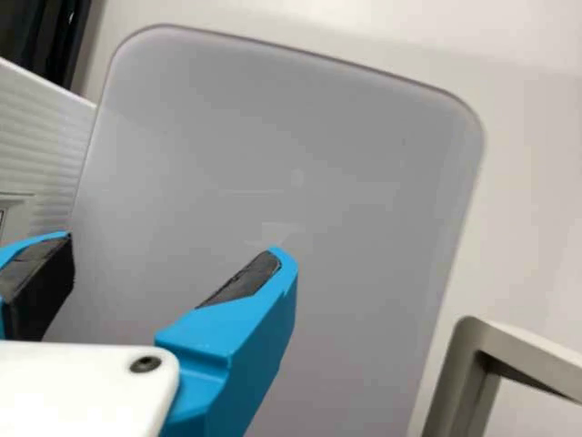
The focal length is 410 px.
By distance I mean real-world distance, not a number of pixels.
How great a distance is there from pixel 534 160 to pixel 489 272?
0.22 meters

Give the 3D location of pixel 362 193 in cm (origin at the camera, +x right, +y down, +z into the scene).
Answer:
(4.7, -1.6, 26.7)

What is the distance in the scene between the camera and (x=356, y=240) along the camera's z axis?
0.27m

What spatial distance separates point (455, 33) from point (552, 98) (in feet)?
0.71

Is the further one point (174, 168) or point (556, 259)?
point (556, 259)

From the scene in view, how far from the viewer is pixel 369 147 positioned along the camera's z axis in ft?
0.87

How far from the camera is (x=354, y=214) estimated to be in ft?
0.88

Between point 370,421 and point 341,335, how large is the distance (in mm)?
62

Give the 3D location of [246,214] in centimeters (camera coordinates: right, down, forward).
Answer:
(-3.0, -0.2, 27.7)

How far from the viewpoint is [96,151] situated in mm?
288

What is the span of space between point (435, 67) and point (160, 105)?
26.80 inches

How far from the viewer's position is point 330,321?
272 mm

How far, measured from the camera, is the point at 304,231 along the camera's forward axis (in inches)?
10.73

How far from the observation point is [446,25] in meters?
0.80

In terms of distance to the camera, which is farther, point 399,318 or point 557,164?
point 557,164

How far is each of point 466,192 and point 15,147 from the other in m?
0.28

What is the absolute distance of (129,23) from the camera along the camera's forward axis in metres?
0.92

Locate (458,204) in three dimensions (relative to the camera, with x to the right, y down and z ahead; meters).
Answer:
(0.106, -0.009, 0.261)

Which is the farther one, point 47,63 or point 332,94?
point 47,63

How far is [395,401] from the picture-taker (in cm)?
27.2

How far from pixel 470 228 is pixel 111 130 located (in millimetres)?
676
